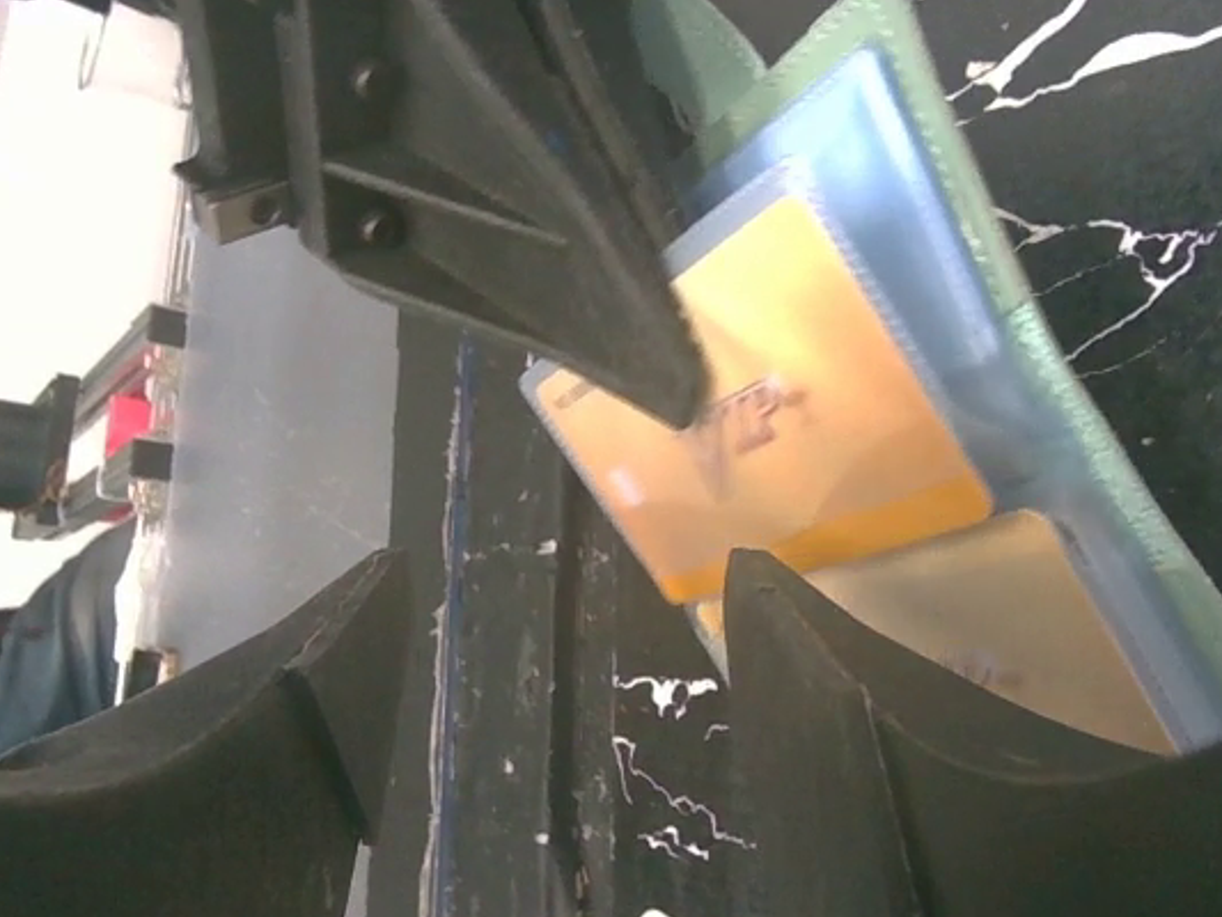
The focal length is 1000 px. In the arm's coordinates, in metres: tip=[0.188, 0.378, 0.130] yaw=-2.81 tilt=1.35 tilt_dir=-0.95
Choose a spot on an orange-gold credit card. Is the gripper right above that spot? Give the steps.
Orange-gold credit card: at (817, 473)
Spot straight below the gripper: (955, 623)
Gap right in the image ≈ 0.026 m (measured in the arm's xy plane; from this camera angle, the point appears left of the landing spot)
Gap up in the image ≈ 0.014 m
Image right, in the arm's axes = (cos(yaw), sin(yaw)) = (cos(-2.81), sin(-2.81)) = (-0.946, -0.326)
Image up, in the arm's axes = (-sin(yaw), cos(yaw)) = (0.326, -0.946)
Move = gap right × image right + gap up × image up = 0.026 × (-0.946, -0.326) + 0.014 × (0.326, -0.946) = (-0.020, -0.022) m
New position = tip + move = (0.188, 0.378) + (-0.020, -0.022) = (0.168, 0.356) m
Distance to move = √((-0.020)² + (-0.022)²) = 0.030 m
Lined up (within 0.02 m)? 0.030 ≥ 0.02, so no
